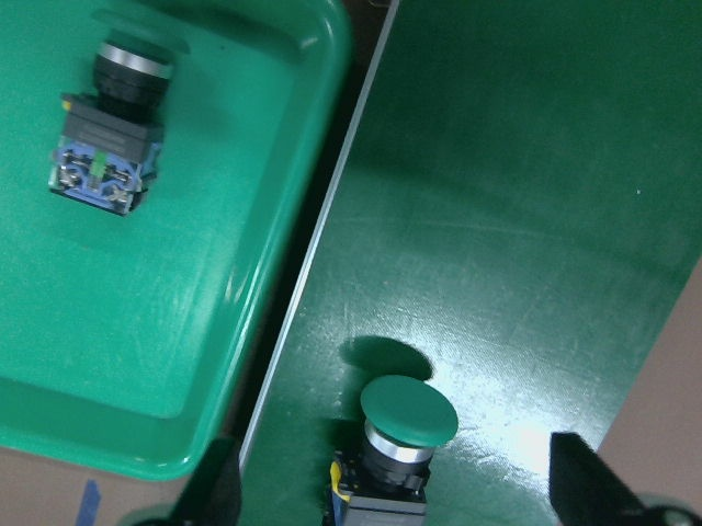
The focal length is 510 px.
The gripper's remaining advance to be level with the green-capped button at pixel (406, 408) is 40 mm.
